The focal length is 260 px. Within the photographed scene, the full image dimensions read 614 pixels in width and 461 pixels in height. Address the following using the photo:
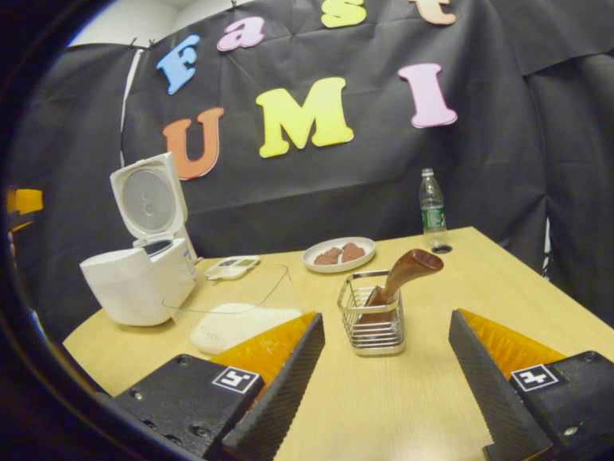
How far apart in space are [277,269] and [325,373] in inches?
18.10

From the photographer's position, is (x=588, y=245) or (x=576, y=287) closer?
(x=588, y=245)

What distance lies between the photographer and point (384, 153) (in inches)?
31.41

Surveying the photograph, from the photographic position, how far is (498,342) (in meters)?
0.081

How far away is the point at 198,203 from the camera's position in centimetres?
96.4

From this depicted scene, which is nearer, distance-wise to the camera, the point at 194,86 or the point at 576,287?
the point at 576,287

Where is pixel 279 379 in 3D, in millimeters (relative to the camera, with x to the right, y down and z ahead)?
(-16, 65, 84)

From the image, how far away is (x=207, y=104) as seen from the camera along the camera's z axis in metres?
0.887

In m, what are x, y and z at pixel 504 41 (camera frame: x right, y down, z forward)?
(0.711, -0.892, 0.502)

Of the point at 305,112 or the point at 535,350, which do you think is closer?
the point at 535,350

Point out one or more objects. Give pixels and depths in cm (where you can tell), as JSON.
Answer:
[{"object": "small dish tray", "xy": [231, 267], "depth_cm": 78.3}, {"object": "wire chopstick holder", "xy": [372, 319]}, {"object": "brown wooden spoon", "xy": [405, 273], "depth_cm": 23.4}, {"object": "water bottle", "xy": [432, 210]}, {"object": "cooker", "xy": [136, 282]}]

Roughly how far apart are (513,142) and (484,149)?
0.429ft

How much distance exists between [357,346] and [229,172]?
2.752 feet

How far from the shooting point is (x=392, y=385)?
9.31 inches

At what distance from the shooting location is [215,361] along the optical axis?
9.4 cm

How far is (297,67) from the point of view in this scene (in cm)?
80.8

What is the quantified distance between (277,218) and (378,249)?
16.05 inches

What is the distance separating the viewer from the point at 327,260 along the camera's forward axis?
706 millimetres
